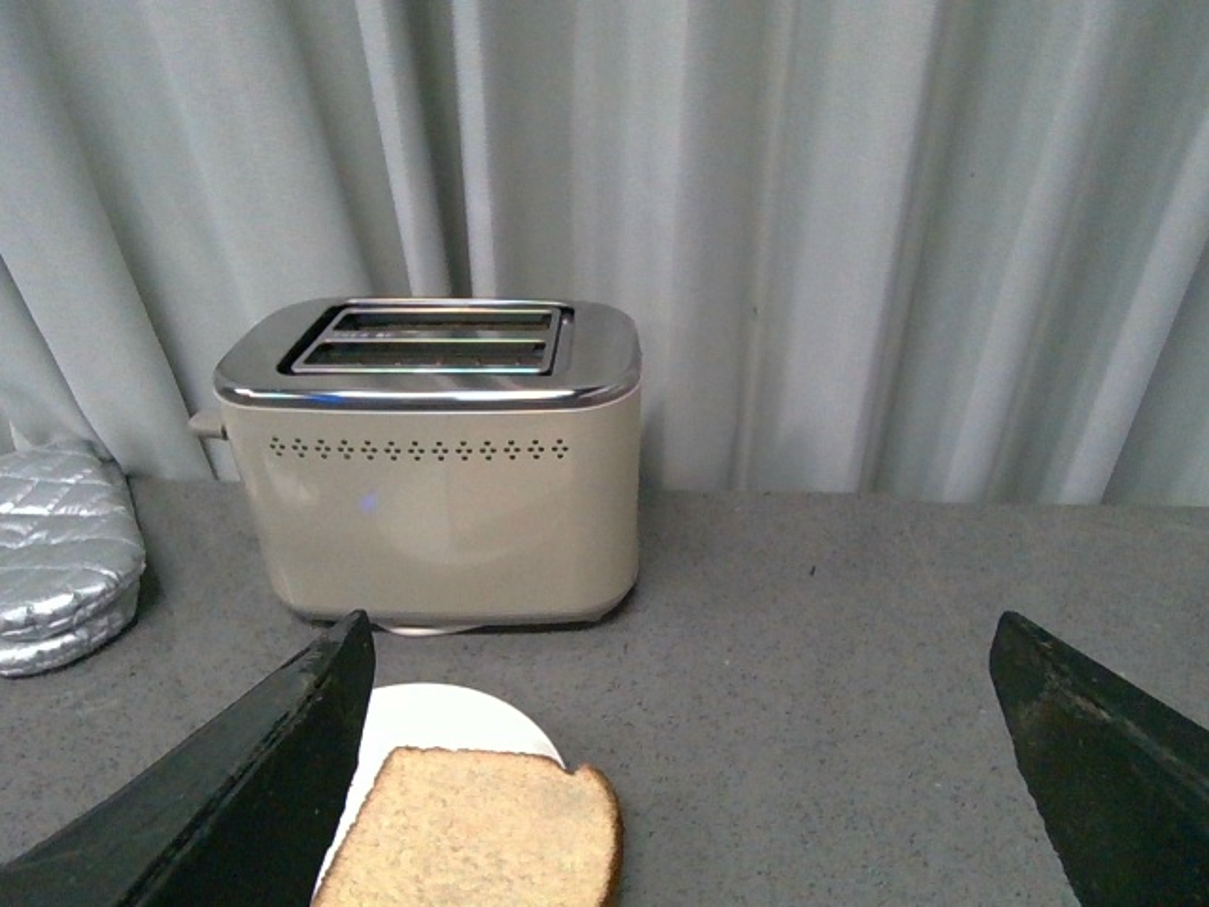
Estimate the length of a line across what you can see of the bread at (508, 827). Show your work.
Actual span ≈ 13.4 cm
Opposite edges: (352, 827), (620, 827)
Span in the image = 620 - 352 = 268 px
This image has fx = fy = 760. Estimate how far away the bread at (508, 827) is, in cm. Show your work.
Depth = focal length × actual span / span in the image = 760 × 13.4 / 268 = 38.0 cm
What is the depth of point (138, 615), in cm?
52.1
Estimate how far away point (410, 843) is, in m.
0.356
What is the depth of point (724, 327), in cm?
62.2
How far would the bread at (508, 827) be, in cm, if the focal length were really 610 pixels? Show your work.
Depth = focal length × actual span / span in the image = 610 × 13.4 / 268 = 30.5 cm
